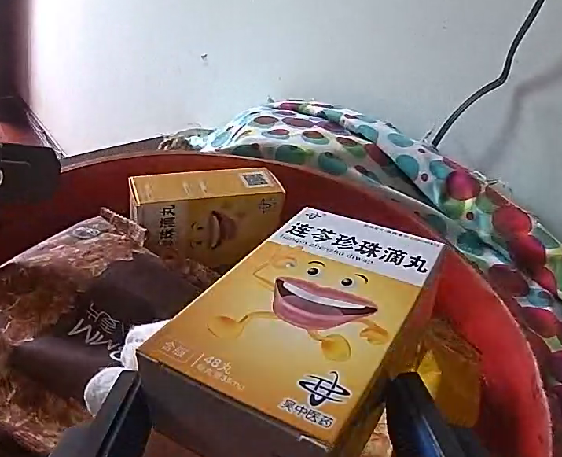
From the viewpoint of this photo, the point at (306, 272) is 12.5 centimeters away.
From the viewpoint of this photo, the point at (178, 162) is 32.4 centimeters away.
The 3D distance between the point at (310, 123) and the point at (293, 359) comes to 35.9 centimeters.
